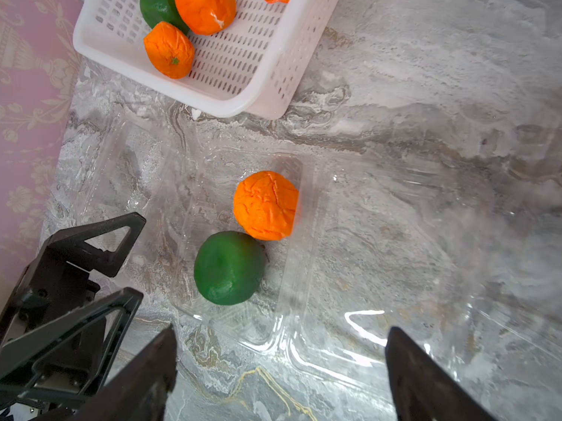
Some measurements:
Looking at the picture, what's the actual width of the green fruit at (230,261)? Roughly 70 millimetres
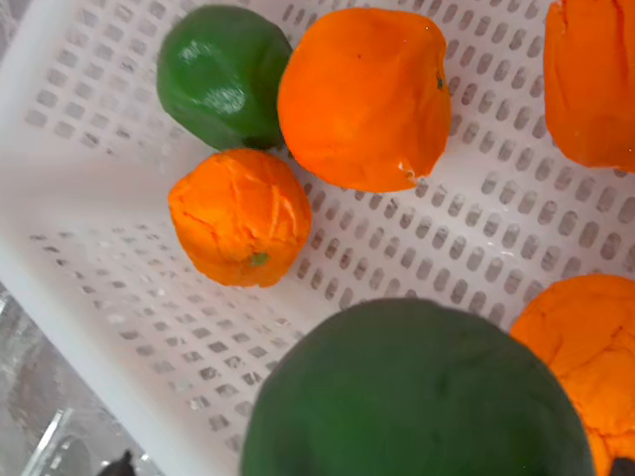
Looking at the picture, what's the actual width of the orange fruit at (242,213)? Roughly 60 millimetres
